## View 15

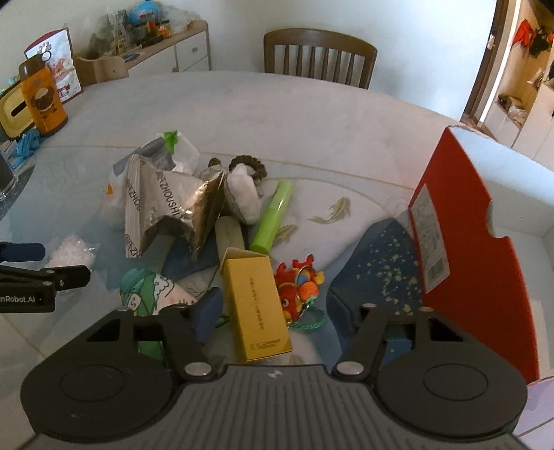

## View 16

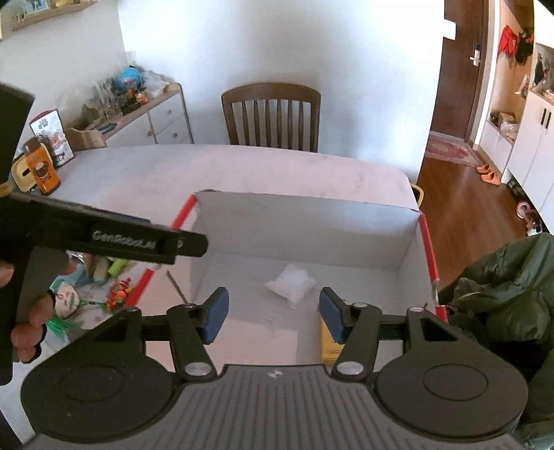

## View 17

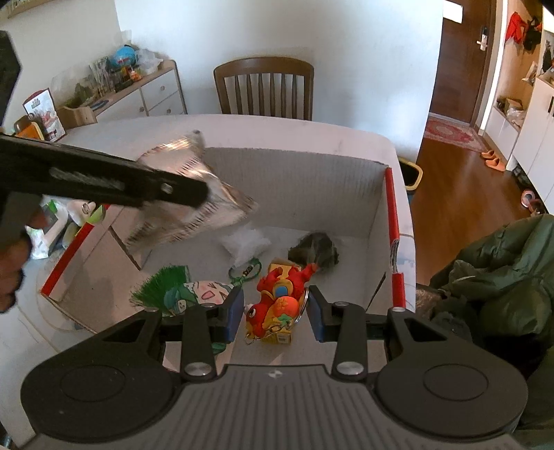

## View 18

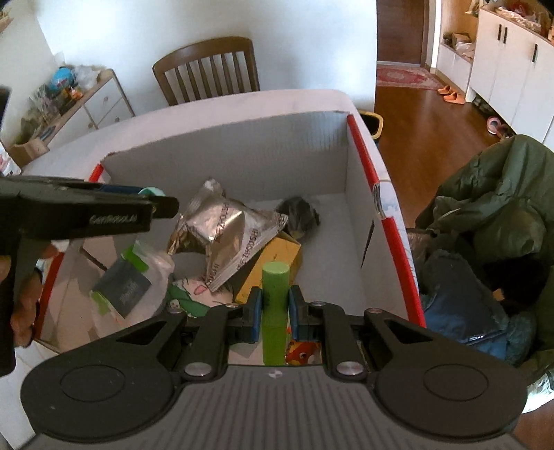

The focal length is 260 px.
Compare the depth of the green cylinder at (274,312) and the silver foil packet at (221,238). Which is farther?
The silver foil packet

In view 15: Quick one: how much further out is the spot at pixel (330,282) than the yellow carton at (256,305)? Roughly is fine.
5 centimetres

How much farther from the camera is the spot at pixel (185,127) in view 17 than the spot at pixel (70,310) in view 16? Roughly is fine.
27 centimetres

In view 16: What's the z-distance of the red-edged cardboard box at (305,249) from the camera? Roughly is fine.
34 centimetres

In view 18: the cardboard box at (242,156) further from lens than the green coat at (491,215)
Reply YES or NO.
NO

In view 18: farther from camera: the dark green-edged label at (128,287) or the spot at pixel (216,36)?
The spot at pixel (216,36)

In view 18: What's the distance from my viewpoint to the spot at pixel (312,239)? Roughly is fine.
27 centimetres

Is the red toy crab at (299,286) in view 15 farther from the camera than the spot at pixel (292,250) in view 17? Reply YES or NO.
NO

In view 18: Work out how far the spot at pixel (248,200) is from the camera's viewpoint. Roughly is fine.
31 centimetres

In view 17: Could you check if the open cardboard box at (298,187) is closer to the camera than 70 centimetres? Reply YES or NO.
YES

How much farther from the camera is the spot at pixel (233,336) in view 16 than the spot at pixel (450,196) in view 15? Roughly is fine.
11 centimetres

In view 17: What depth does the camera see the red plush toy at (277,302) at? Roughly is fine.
13 centimetres

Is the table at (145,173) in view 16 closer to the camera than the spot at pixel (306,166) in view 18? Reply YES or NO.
NO

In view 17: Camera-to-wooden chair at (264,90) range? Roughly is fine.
106 centimetres

